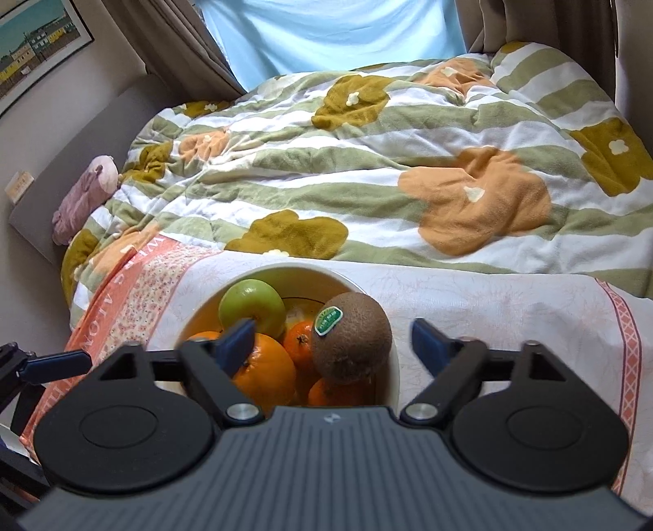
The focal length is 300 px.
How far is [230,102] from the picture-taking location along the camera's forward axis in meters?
1.40

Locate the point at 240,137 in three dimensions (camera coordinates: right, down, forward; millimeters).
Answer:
(-302, -386, 951)

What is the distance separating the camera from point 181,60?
120.1cm

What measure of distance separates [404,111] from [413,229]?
1.037 feet

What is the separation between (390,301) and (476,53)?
1.05 metres

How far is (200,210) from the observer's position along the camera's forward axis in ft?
2.75

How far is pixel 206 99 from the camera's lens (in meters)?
1.40

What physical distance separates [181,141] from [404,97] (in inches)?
33.28

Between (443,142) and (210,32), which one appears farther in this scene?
(210,32)

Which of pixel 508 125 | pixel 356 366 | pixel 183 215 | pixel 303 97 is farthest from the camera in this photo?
pixel 303 97

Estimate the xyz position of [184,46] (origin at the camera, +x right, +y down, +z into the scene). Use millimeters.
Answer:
(-715, -1003, 1119)

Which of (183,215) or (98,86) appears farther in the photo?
(98,86)

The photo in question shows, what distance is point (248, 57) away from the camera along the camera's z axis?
132.3 cm

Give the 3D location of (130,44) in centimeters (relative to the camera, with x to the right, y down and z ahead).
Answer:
(-111.7, -115.7, 112.4)

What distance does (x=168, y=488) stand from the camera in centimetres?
3.3

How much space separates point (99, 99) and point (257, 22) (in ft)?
2.96

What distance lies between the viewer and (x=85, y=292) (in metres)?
0.71

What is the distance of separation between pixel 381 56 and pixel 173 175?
1.00 meters

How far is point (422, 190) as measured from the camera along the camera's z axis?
52.0 centimetres

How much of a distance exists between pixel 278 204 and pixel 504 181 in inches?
19.13

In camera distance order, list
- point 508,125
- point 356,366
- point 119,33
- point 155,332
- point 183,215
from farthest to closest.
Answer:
point 119,33
point 183,215
point 508,125
point 155,332
point 356,366

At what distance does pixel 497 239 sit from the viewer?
44.1 centimetres

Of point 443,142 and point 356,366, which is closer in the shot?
point 356,366
